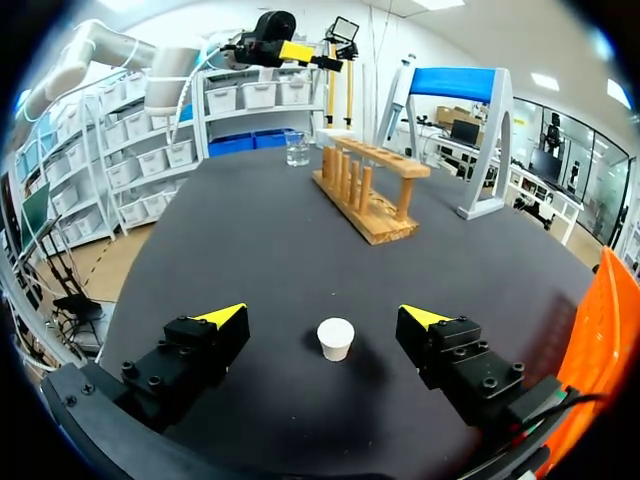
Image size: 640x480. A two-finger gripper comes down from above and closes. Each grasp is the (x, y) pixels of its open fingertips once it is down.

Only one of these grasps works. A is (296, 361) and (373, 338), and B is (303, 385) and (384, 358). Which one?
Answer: A

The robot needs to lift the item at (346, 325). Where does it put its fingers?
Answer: [[301, 343], [366, 347]]

